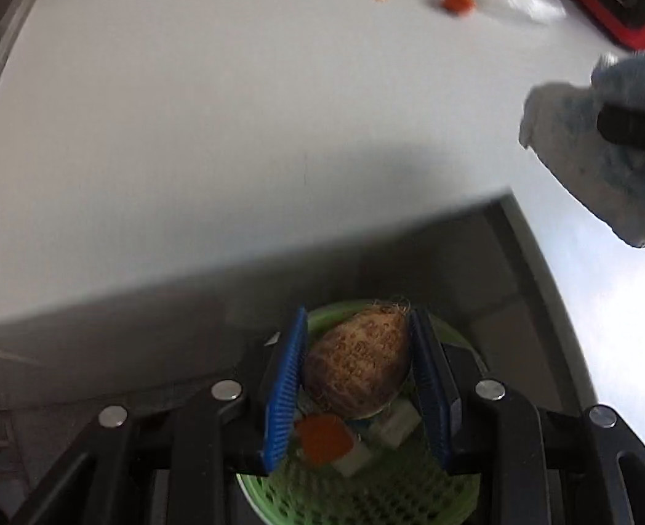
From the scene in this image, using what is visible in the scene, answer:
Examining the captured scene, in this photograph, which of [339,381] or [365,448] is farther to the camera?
[365,448]

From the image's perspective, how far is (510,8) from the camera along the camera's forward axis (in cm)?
31.2

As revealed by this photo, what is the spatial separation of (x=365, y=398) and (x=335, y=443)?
1.578 feet

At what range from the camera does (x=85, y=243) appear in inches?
8.17

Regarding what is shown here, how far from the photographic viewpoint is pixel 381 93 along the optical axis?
0.264 m

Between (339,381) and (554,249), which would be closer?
(339,381)

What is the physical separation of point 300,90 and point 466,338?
304 millimetres

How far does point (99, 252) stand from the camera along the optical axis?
0.207 metres

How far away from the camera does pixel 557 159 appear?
169 millimetres

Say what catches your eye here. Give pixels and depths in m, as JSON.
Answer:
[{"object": "green basket", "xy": [363, 514], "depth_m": 0.391}, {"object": "brown root", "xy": [357, 366], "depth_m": 0.100}]

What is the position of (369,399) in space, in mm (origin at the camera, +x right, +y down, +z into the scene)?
(12, 38, 99)

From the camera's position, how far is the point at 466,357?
0.288 feet

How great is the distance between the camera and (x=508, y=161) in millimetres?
254

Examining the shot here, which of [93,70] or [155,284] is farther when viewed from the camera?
[93,70]

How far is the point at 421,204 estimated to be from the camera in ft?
0.774

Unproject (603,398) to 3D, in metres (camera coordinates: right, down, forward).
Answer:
(0.192, 0.101, 0.199)

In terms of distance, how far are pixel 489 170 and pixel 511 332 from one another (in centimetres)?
15.0

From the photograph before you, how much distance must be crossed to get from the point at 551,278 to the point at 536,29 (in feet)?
1.046
